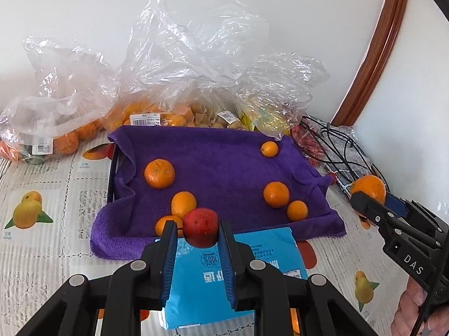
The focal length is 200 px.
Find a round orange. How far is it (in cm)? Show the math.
Location: (160, 174)
Endpoints: (144, 173), (174, 173)
Apparent span = 174 - 144 = 30 px
True span ≈ 4.3 cm
Distance from the camera = focal length × true span / apparent span = 200 × 4.3 / 30 = 28.7 cm
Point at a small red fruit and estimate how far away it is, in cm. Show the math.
Location: (200, 222)
Endpoints: (200, 248), (201, 208)
Apparent span = √((201 - 200)² + (248 - 208)²) = 40 px
True span ≈ 2.4 cm
Distance from the camera = focal length × true span / apparent span = 200 × 2.4 / 40 = 12.0 cm
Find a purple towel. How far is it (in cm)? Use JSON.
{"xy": [223, 167], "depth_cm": 34.7}
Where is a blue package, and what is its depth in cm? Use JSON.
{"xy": [197, 301], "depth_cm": 14.7}
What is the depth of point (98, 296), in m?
0.062
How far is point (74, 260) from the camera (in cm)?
19.6
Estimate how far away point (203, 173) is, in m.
0.327
